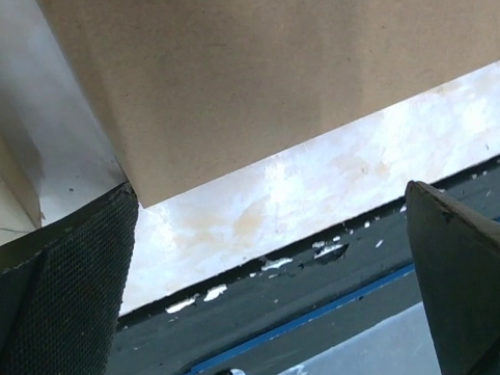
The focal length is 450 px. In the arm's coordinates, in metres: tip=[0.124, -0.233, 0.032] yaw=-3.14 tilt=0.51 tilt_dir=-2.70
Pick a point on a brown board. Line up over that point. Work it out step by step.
Brown board: pixel (261, 9)
Spot straight below the gripper: (248, 155)
Error right in the image ≈ 0.005 m
Error up in the image ≈ 0.055 m
Image right, in the arm's axes = (cos(yaw), sin(yaw)) = (cos(-3.14), sin(-3.14)) = (-1.000, -0.002)
Image up, in the arm's axes = (-sin(yaw), cos(yaw)) = (0.002, -1.000)
Move = error right × image right + error up × image up = 0.005 × (-1.000, -0.002) + 0.055 × (0.002, -1.000) = (-0.005, -0.055) m
Goal = tip + move = (0.124, -0.233) + (-0.005, -0.055) = (0.119, -0.288) m
Distance to move = √((-0.005)² + (-0.055)²) = 0.055 m
Already lined up (within 0.02 m)? 0.055 ≥ 0.02, so no
